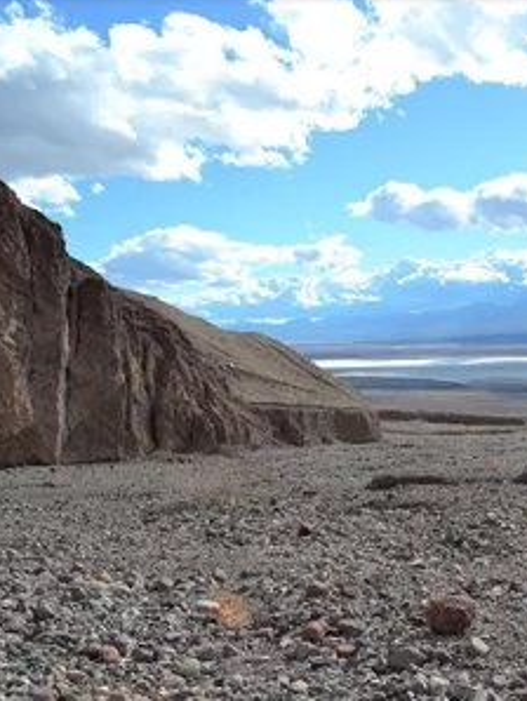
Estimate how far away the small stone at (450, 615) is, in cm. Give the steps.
Endpoints: (425, 615), (475, 615)
True span ≈ 27.1 cm
Span in pixels = 475 - 425 = 50 px
Focal length ≈ 1090 px
Depth = focal length · true span / span in pixels = 1090 · 27.1 / 50 = 590.8 cm
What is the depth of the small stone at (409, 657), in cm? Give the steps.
Endpoints: (386, 662), (426, 655)
True span ≈ 20.2 cm
Span in pixels = √((426 - 386)² + (662 - 655)²) = 41 px
Depth = focal length · true span / span in pixels = 1090 · 20.2 / 41 = 537.0 cm
